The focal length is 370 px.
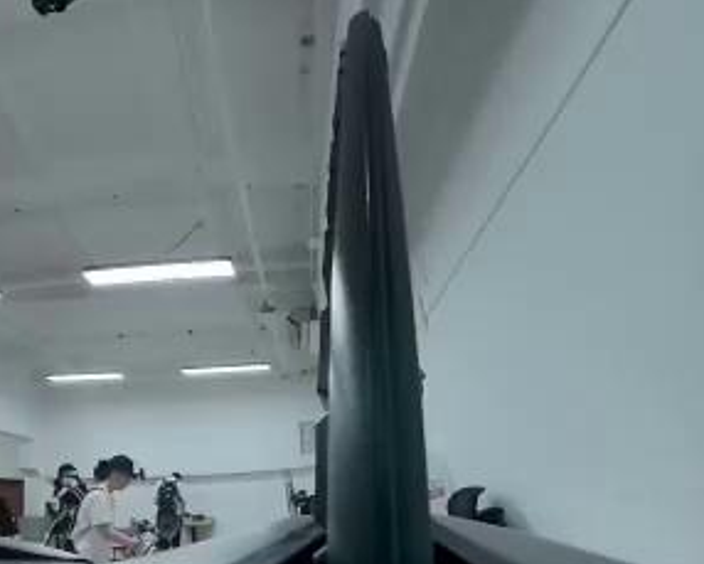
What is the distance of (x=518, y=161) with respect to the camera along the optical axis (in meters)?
1.26

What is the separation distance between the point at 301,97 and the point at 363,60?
3039 millimetres

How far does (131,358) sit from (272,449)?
3.12 meters

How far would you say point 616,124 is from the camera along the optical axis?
2.593 feet

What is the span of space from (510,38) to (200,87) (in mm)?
2321

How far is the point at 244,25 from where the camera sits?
235.2cm

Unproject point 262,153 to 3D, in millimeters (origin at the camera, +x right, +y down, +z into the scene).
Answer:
(-783, -1130, 3219)

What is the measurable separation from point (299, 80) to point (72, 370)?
7193mm

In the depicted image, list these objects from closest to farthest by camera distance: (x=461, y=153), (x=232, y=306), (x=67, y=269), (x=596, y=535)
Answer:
1. (x=596, y=535)
2. (x=461, y=153)
3. (x=67, y=269)
4. (x=232, y=306)

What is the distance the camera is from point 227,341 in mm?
6041

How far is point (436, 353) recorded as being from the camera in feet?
7.18

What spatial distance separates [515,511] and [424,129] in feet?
6.94

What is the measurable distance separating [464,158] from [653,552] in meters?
1.67

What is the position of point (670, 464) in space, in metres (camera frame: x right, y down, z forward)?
(0.729, 0.390, 0.613)

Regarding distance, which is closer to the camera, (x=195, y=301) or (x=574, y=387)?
(x=574, y=387)

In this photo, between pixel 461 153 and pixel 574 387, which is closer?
pixel 574 387

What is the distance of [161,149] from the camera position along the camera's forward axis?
303.5 centimetres

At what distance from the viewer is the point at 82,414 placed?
20.195ft

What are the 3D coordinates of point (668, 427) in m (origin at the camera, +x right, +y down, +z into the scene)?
(0.718, 0.305, 0.636)

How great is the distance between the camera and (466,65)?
5.255 ft

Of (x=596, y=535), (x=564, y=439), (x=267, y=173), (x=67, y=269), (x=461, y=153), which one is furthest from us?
(x=67, y=269)

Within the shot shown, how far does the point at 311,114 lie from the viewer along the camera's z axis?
9.709ft

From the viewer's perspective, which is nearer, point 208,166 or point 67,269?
point 208,166
